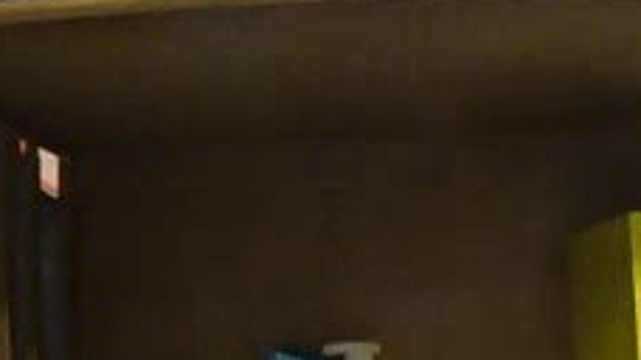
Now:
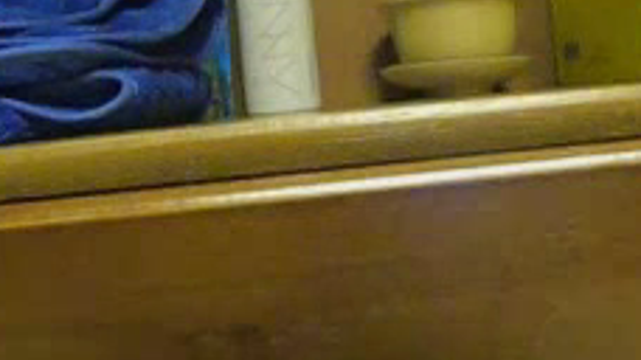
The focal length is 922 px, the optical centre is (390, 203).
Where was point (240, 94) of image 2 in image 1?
out of view
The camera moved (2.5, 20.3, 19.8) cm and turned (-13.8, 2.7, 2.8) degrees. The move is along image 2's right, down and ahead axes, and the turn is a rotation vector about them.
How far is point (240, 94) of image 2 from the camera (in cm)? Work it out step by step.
Match in image 1: out of view, so can't triangulate
Depth by eye ≈ 55.9 cm
